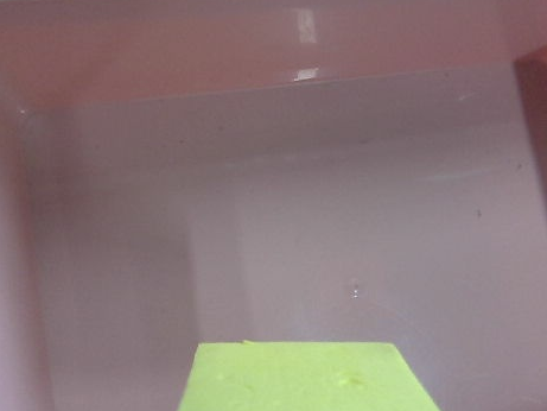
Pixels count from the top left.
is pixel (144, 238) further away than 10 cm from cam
Yes.
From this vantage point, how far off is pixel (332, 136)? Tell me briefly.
Around 29.6 cm.
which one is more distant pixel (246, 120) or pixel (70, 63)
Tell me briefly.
The more distant is pixel (246, 120).
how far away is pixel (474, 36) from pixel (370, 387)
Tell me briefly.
roughly 20.8 cm
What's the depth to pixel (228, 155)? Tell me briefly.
Approximately 28.1 cm.
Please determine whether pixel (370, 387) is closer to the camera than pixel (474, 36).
Yes.
